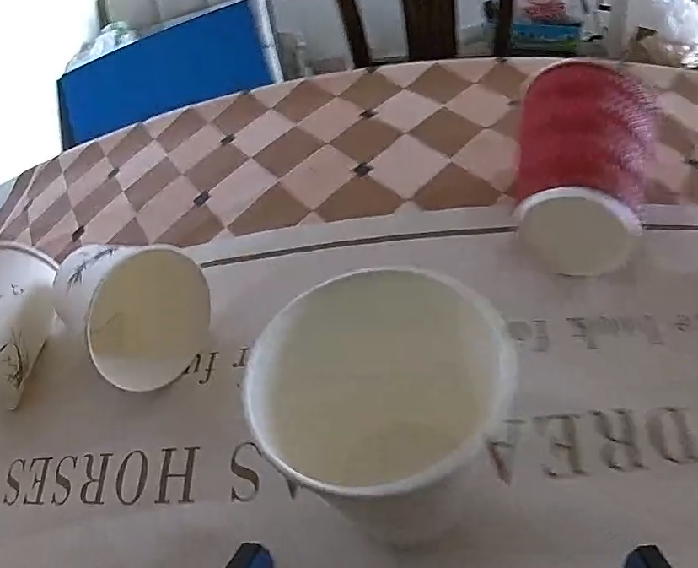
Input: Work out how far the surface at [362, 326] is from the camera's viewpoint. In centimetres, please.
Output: About 16.7 cm
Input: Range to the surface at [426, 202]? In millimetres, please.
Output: About 323 mm
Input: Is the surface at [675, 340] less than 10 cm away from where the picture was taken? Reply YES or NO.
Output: NO
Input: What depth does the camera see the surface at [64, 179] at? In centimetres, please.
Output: About 48.8 cm
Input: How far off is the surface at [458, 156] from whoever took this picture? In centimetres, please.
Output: About 35.3 cm
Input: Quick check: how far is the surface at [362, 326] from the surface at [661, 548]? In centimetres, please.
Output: About 14.6 cm
